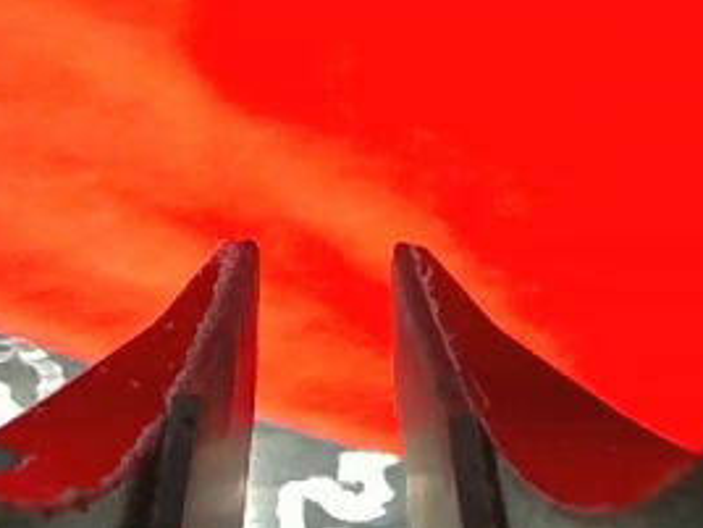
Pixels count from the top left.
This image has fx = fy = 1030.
Next, the distance between point (486, 19) and point (360, 32).
(A) 0.8 inches (B) 1.3 inches
A
camera to point (567, 482) distance pls
(A) 5.0 inches (B) 2.8 inches
B
What distance is there between point (685, 43) and point (381, 235)?
(A) 1.1 inches (B) 2.5 inches
B
How far is point (685, 43) from where the picture was taken?
(A) 6.3 inches (B) 3.8 inches (C) 10.6 inches
A
Give me the depth of point (486, 19).
(A) 4.4 inches (B) 6.5 inches (C) 9.7 inches
B
How far does point (344, 177) lie from the point of view of this shot?
(A) 26.9 inches (B) 7.3 inches (C) 14.0 inches
B
